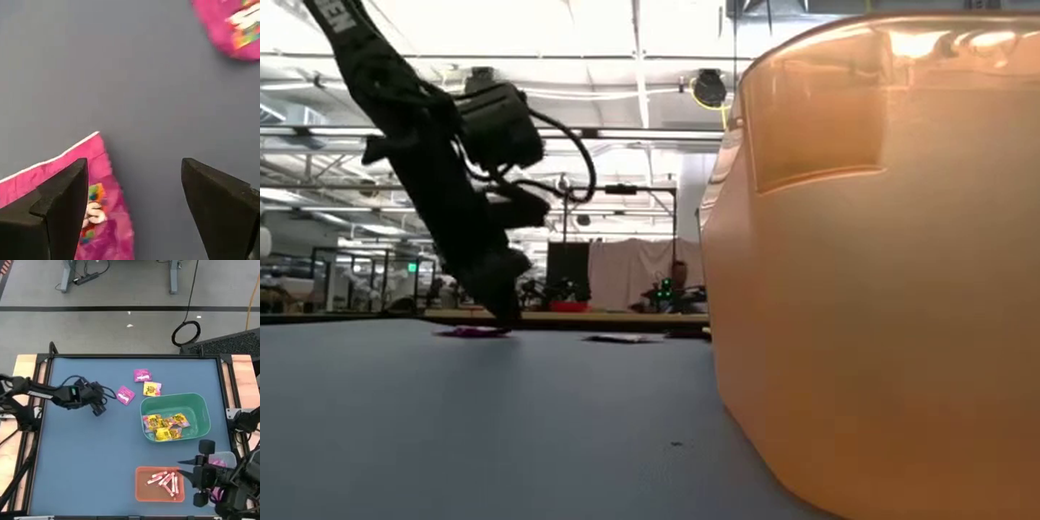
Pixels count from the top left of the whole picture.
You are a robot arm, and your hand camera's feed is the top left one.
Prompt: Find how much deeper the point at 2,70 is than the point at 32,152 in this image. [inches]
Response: Around 1.0 in

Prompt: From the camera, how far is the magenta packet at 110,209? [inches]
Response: Around 4.6 in

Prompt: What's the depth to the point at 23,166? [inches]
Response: Around 5.7 in

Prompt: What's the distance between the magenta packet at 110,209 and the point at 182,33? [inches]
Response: Around 4.3 in

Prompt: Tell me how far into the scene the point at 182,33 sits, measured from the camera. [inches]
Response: Around 5.5 in

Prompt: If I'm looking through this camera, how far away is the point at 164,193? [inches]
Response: Around 4.7 in

